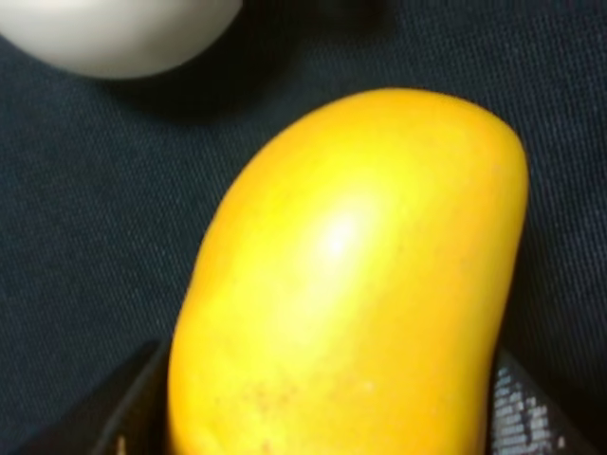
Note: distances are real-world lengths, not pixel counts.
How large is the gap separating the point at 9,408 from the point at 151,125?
0.126 m

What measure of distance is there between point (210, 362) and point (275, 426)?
15 millimetres

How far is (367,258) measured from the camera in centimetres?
9.2

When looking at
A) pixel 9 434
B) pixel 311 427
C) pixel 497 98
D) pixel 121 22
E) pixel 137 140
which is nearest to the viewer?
pixel 311 427

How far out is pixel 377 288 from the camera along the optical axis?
0.091 meters

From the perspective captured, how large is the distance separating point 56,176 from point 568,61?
0.175 meters

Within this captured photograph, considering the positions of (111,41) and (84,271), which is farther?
(84,271)

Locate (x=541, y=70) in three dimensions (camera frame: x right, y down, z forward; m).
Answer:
(0.072, -0.049, 0.179)

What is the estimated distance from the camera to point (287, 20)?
0.188 metres

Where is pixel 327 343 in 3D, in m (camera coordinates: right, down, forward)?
(0.003, 0.018, 0.089)

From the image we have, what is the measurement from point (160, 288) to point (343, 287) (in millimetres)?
133

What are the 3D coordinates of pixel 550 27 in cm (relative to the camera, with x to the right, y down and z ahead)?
(7.4, -6.1, 17.7)

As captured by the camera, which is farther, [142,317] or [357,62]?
[142,317]

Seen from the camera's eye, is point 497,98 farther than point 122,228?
No

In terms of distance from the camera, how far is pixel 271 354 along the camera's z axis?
0.298 feet

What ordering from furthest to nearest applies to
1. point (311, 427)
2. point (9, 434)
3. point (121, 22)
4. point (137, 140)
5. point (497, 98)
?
point (9, 434) > point (137, 140) > point (497, 98) > point (121, 22) > point (311, 427)

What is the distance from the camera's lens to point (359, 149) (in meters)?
0.098

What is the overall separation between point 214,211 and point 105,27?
77 mm

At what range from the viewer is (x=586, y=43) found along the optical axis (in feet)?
0.577

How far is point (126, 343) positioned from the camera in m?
0.216

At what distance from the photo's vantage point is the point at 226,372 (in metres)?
0.093

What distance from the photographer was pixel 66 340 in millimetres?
220
